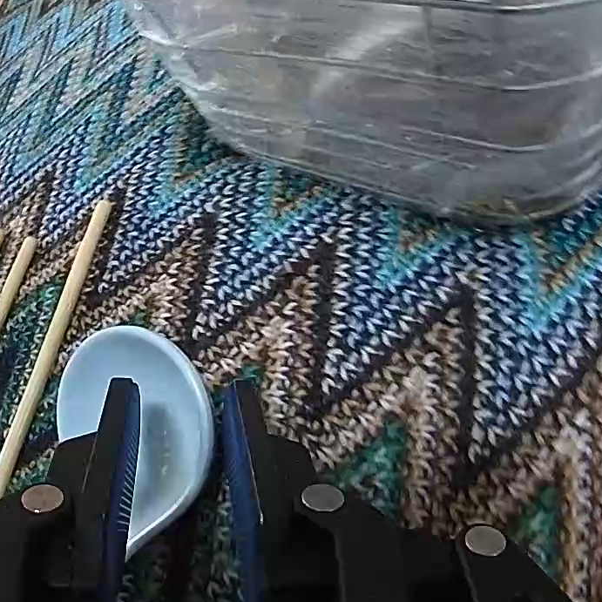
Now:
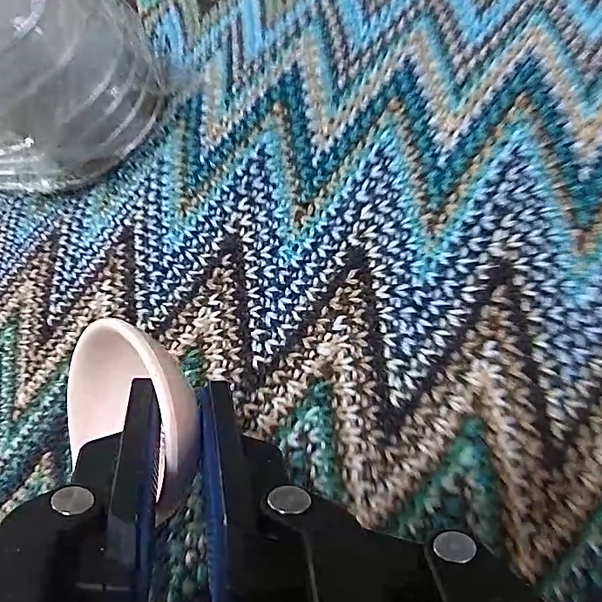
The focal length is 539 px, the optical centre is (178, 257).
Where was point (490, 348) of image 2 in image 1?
moved
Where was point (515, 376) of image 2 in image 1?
moved
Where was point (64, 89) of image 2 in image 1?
[601, 86]
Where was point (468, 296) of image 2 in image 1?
moved
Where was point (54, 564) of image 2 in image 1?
on the gripper
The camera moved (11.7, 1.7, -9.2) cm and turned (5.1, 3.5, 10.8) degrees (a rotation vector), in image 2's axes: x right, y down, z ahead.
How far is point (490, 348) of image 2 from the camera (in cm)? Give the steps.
Same point in image 1: it moved, so can't triangulate
Depth by eye: about 11.3 cm
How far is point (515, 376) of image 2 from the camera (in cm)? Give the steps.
Same point in image 1: it moved, so can't triangulate
Depth by eye: about 10.7 cm
